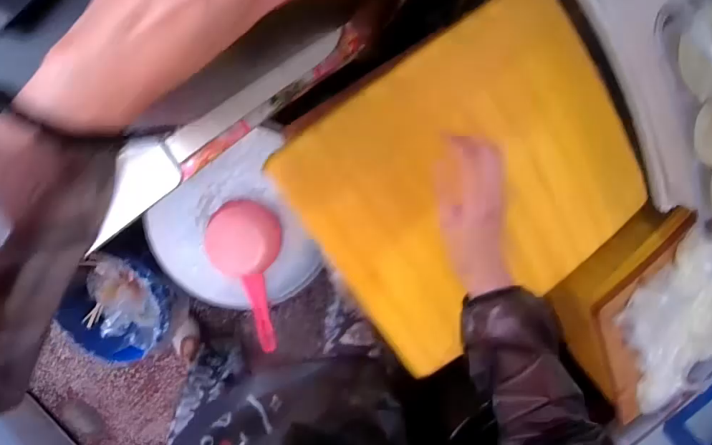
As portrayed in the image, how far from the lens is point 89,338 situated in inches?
36.98

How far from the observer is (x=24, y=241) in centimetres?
16.4

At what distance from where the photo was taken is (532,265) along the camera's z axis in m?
0.567

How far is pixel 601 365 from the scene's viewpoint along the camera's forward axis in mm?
684

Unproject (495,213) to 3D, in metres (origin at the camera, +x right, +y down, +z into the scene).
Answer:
(0.137, -0.007, 0.414)

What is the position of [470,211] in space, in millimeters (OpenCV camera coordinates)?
(109, -9, 405)

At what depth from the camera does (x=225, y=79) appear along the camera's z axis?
0.601 metres

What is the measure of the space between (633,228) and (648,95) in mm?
238

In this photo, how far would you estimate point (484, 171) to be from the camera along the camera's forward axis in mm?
400

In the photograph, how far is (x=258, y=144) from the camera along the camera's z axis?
2.737 ft

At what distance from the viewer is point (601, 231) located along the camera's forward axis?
0.560m

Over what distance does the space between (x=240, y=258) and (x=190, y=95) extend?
0.354 meters

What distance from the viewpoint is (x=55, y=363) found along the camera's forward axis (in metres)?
1.236

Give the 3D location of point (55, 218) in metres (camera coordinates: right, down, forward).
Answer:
(-0.143, 0.000, 0.176)
